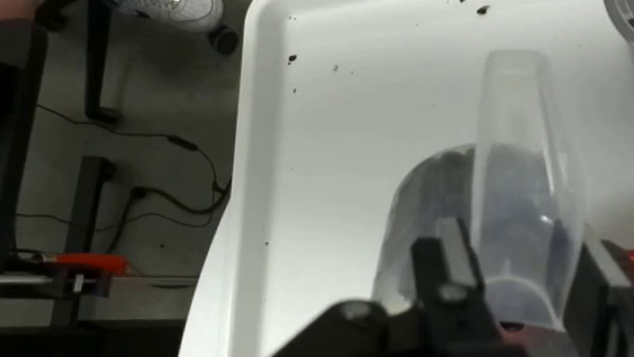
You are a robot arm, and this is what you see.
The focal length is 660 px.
Seen from the camera, pixel <363, 312> lies at a depth of 11.8 centimetres.
Measured from the camera, the farther of pixel <598, 137> and pixel <136, 187> is pixel <136, 187>.
The estimated depth of pixel <117, 112> from the camera is 164.3 centimetres.
The range from the camera to pixel <265, 102> is 47.9 centimetres.
